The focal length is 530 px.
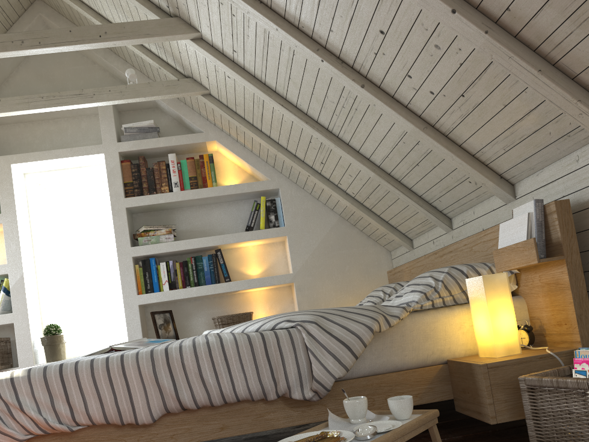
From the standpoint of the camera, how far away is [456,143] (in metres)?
2.01

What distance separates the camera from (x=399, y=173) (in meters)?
2.52

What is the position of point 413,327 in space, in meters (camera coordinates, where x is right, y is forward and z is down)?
(0.39, 1.73, 0.35)

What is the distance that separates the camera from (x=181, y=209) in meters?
3.78

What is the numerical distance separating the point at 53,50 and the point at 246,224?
1677 mm

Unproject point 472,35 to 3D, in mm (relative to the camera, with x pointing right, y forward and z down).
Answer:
(466, 1461, -481)

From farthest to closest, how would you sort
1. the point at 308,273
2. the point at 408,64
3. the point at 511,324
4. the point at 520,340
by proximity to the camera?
1. the point at 308,273
2. the point at 408,64
3. the point at 520,340
4. the point at 511,324

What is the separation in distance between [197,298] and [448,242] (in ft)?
5.96

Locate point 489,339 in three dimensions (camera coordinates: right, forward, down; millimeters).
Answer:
(590, 1574, 357)

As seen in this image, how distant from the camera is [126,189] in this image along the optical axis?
3.60 metres

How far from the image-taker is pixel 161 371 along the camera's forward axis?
1.57 metres

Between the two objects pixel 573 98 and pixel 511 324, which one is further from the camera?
pixel 511 324

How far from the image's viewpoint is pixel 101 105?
3.15 m

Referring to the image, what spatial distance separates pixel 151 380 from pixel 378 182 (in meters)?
1.54

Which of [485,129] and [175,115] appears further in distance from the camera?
[175,115]

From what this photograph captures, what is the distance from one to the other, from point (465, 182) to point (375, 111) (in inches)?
18.5

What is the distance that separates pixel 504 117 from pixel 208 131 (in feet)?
7.74

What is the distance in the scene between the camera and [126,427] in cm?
159

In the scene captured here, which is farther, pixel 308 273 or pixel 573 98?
pixel 308 273

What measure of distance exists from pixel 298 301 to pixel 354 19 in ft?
6.87

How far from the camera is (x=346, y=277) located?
358 centimetres

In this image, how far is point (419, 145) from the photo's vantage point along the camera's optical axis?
7.21ft

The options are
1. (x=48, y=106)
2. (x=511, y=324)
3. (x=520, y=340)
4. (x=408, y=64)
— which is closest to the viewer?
(x=511, y=324)
